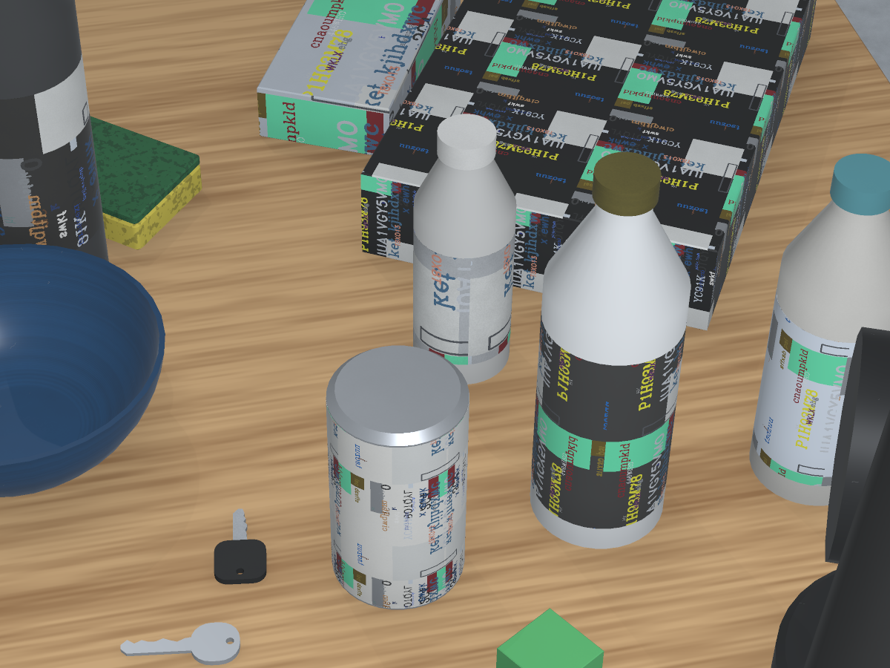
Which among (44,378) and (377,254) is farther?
(377,254)

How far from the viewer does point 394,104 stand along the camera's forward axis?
123.6cm

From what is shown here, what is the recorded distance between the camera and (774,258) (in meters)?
1.187

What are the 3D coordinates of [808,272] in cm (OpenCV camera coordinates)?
(17.2, -2.9, 95.8)

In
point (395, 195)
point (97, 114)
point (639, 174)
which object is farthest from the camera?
point (97, 114)

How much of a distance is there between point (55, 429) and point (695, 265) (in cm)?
35.7

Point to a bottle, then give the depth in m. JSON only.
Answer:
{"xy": [822, 330], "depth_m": 0.964}

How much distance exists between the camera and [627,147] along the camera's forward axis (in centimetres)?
116.7

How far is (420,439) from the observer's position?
90.7 cm

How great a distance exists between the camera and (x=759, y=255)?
1.189 metres

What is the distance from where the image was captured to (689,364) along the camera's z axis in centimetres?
112.0

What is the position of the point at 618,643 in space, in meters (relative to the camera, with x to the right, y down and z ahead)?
(0.084, 0.149, 0.975)

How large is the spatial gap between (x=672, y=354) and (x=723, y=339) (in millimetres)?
197

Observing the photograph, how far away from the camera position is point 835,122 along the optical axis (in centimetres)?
128.6

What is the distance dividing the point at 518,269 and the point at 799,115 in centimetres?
25.1

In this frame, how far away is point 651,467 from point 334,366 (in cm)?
21.0

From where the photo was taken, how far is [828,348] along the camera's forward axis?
0.970 m

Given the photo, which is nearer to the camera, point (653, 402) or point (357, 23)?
point (653, 402)
